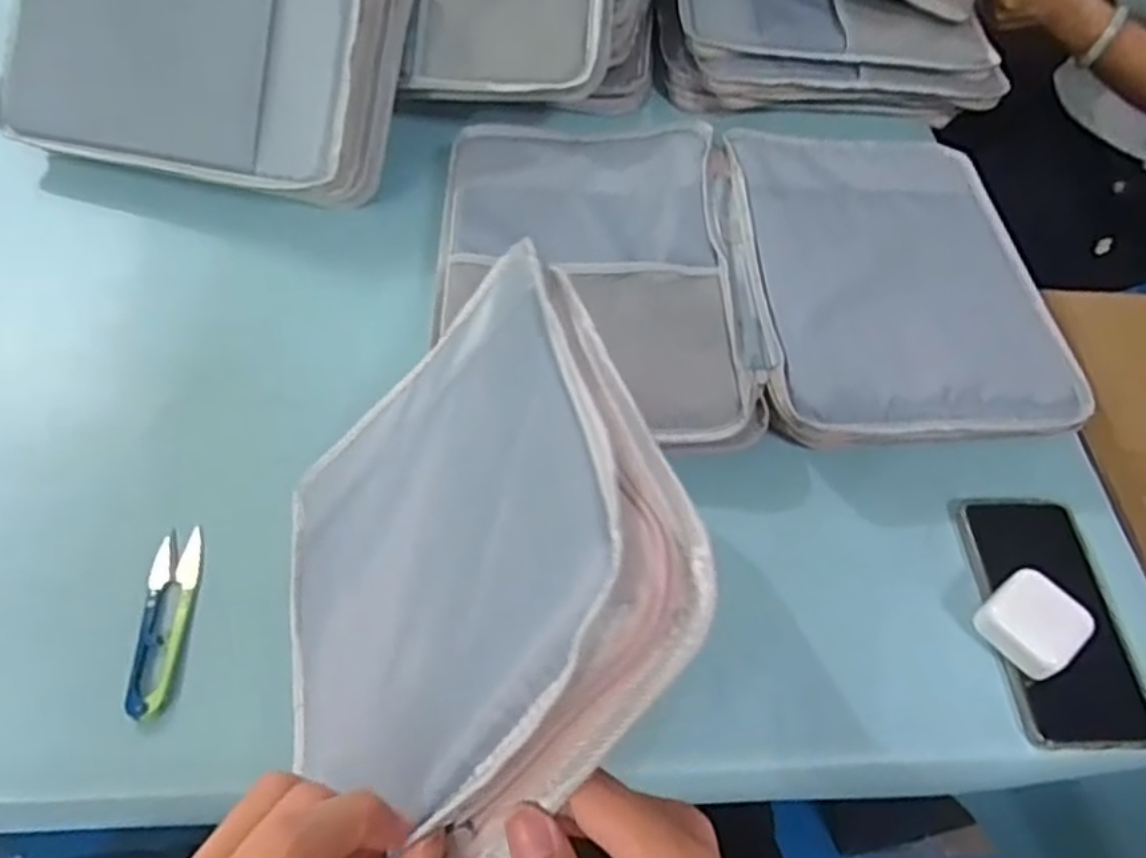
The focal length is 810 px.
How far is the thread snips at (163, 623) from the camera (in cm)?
48.6
